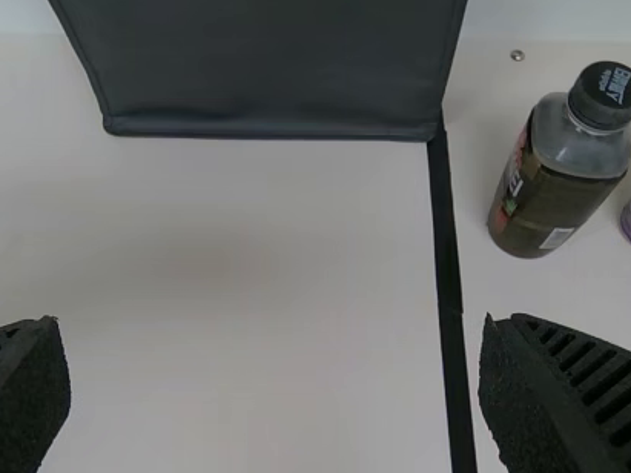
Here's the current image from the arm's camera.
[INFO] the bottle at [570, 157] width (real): 2.7 inches
